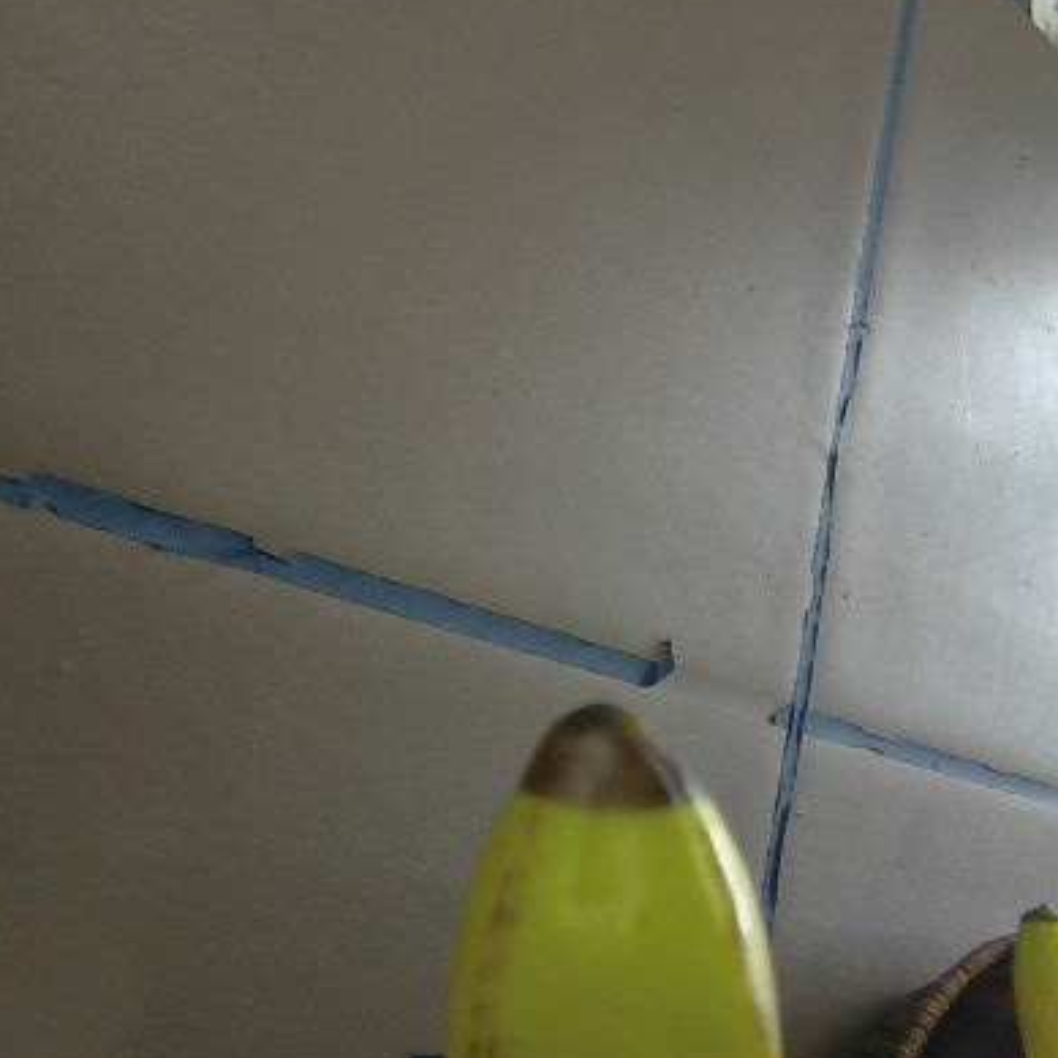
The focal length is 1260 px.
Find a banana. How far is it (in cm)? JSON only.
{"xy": [610, 972], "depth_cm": 17.4}
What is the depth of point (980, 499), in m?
0.632
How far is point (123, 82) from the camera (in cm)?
33.8
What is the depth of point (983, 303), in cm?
64.2
